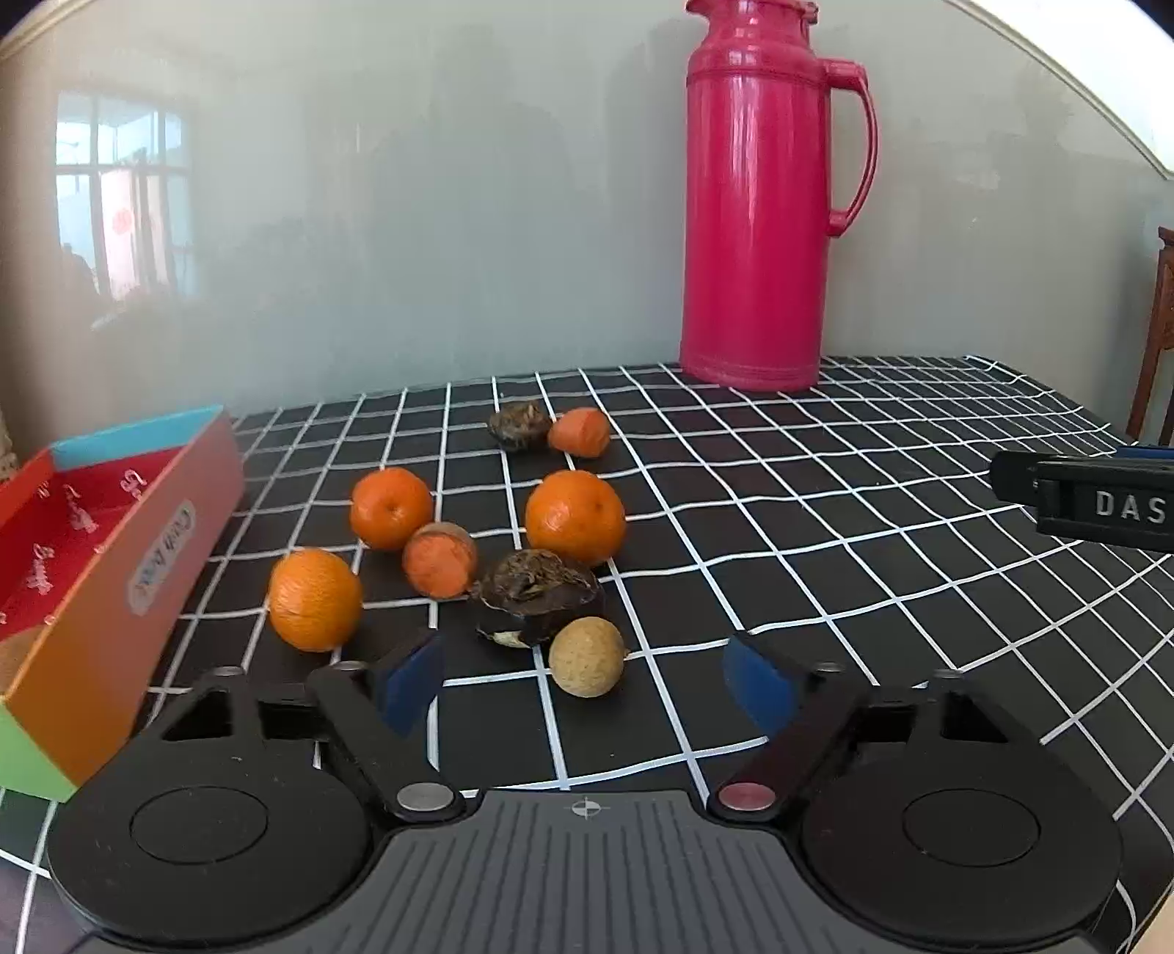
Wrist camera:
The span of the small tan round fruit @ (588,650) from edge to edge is 2.5 cm.
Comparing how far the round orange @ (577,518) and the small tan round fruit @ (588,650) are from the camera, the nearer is the small tan round fruit.
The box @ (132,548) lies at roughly 16.6 cm from the camera.
